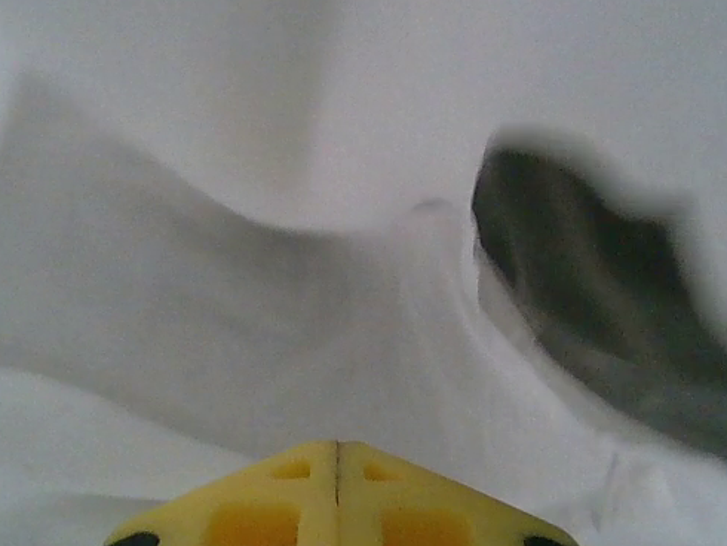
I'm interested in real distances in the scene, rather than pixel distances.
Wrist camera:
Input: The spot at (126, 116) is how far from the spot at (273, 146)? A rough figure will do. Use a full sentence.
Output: The segment joining the spot at (273, 146) and the spot at (126, 116) has a length of 0.07 m.
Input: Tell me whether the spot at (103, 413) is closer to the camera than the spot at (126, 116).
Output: yes
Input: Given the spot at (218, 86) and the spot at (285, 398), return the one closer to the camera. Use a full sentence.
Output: Comparing how far the spot at (218, 86) and the spot at (285, 398) are from the camera, the nearer is the spot at (285, 398).
